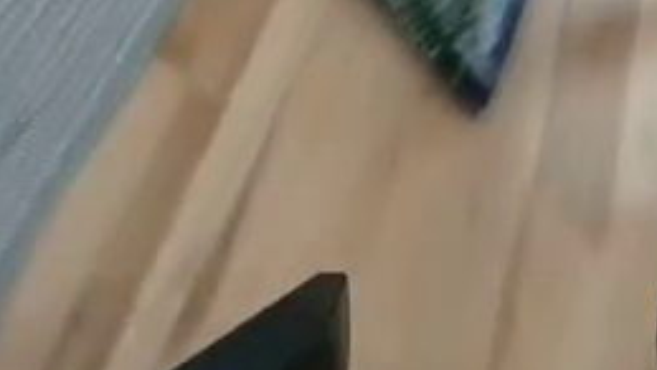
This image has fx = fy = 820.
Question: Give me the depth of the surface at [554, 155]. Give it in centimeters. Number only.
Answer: 23.7

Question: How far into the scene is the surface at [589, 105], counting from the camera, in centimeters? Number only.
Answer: 25.6

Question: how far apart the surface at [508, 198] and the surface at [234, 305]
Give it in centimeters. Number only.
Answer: 9.3

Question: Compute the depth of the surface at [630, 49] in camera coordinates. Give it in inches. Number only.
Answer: 11.1

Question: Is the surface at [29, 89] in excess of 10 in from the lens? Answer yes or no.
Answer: No.

